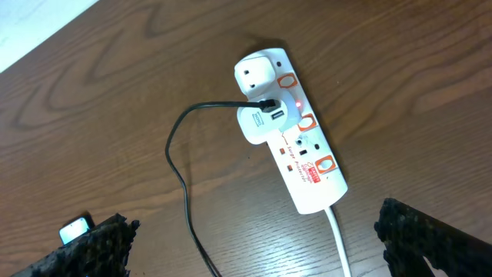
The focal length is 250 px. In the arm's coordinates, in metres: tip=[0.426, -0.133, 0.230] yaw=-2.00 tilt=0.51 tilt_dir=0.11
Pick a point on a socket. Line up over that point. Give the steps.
Socket: pixel (307, 165)
Where the gripper would land: (293, 167)
Gap right in the image ~ 0.017 m
Gap up in the image ~ 0.003 m
Image right, in the arm's axes = (cos(yaw), sin(yaw)) = (cos(-2.00), sin(-2.00)) = (-0.416, -0.909)
Image up, in the arm's axes = (-sin(yaw), cos(yaw)) = (0.909, -0.416)
Move = gap right * image right + gap up * image up = 0.017 * (-0.416, -0.909) + 0.003 * (0.909, -0.416) = (-0.004, -0.017) m
Target = tip + move = (0.426, -0.133) + (-0.004, -0.017) = (0.422, -0.150) m
Distance to move = sqrt((-0.004)**2 + (-0.017)**2) = 0.017 m
Lined up before the move (within 0.02 m)? 0.017 < 0.02, so yes
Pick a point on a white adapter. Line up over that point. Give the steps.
White adapter: pixel (261, 124)
Where the gripper would land: (293, 167)
Gap right in the image ~ -0.031 m
Gap up in the image ~ 0.049 m
Image right, in the arm's axes = (cos(yaw), sin(yaw)) = (cos(-2.00), sin(-2.00)) = (-0.416, -0.909)
Image up, in the arm's axes = (-sin(yaw), cos(yaw)) = (0.909, -0.416)
Move = gap right * image right + gap up * image up = -0.031 * (-0.416, -0.909) + 0.049 * (0.909, -0.416) = (0.057, 0.008) m
Target = tip + move = (0.426, -0.133) + (0.057, 0.008) = (0.483, -0.125) m
Distance to move = sqrt(0.057**2 + 0.008**2) = 0.058 m
Lined up before the move (within 0.02 m)? 0.058 >= 0.02, so no
